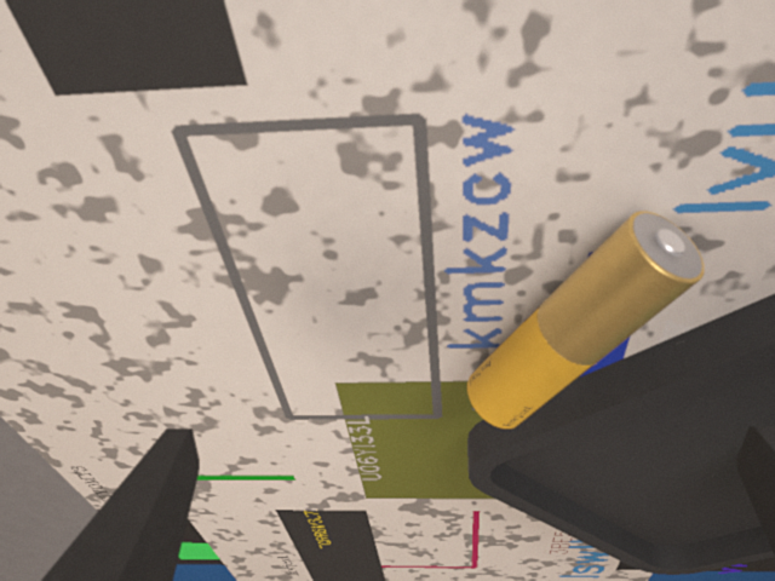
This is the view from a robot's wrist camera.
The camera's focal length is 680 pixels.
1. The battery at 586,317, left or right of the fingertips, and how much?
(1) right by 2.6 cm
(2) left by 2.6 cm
1
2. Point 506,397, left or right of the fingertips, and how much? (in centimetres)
Right by 1.3 cm.
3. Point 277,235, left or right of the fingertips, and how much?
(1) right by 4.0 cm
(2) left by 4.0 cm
2
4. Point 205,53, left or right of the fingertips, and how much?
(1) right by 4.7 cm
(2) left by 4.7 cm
2
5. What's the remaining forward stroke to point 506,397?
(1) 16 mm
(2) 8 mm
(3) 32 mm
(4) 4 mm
3
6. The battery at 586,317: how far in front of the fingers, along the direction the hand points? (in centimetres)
2.3 cm.
